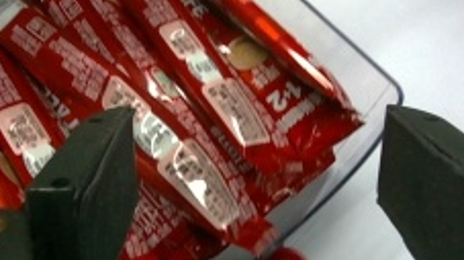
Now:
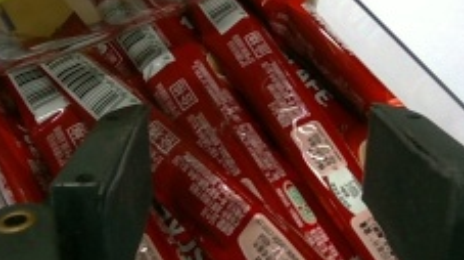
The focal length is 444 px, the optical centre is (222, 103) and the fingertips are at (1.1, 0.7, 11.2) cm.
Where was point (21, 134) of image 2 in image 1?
out of view
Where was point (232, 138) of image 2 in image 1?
[109, 36]
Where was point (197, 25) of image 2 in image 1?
out of view
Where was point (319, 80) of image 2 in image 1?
out of view
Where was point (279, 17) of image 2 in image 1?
out of view
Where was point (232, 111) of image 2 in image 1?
[111, 17]
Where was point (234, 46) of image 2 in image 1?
out of view
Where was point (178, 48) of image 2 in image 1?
out of view
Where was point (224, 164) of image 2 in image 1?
[100, 54]
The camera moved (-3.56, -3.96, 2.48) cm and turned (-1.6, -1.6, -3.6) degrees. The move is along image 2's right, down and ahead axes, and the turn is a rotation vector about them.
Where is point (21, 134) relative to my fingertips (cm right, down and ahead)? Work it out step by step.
In image 1: out of view, so can't triangulate
Depth: about 12.1 cm
Right of the camera = (x - centre x) * depth / focal length = (21 - 222) * 12.1 / 444 = -5.5 cm
Down from the camera = (y - centre y) * depth / focal length = (134 - 103) * 12.1 / 444 = 0.8 cm
From the fingertips = (right, down, depth) - fingertips = (-5.5, 0.8, 12.1) - (1.1, 0.7, 11.2) = (-6.6, 0.1, 0.9) cm
Between the fingers? no
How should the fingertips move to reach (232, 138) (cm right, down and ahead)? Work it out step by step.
In image 1: (109, 36)
Lens distortion: small
Without the rotation = (109, 36) rotated by (1.6, 1.6, 3.6) degrees = (126, 17)
Shift in y = 17 - 138 = -121 px
Pixels from centre = 17 - 103 = -86 px
Depth = (focal length * move down - pixels from centre * move ahead) / shift = (444 * (-3.96) - (-86) * 2.48) / (-121) = (-1758.24 - (-213.28)) / (-121) = -1544.96 / (-121) = 12.8 cm
Right of the camera = (x - centre x) * depth / focal length = (232 - 222) * 12.8 / 444 = 0.3 cm
Down from the camera = (y - centre y) * depth / focal length = (138 - 103) * 12.8 / 444 = 1.0 cm
From the fingertips = (right, down, depth) - fingertips = (0.3, 1.0, 12.8) - (1.1, 0.7, 11.2) = (-0.8, 0.3, 1.6) cm
Between the fingers? maybe
